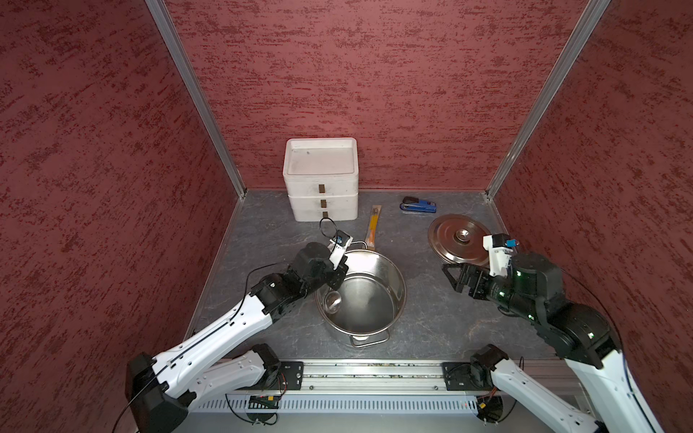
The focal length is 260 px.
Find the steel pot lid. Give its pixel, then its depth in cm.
(459, 238), 103.9 cm
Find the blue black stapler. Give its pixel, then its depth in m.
(412, 204), 1.163 m
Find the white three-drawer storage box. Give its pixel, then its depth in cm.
(321, 175), 93.1 cm
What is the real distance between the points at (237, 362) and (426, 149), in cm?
96.6
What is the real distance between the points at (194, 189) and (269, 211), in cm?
31.5
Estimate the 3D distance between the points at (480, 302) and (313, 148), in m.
0.840
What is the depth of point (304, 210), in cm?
106.5
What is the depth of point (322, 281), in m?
0.606
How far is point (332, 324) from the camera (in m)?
0.680
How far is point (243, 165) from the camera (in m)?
1.166
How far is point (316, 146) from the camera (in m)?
1.041
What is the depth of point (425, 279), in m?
0.954
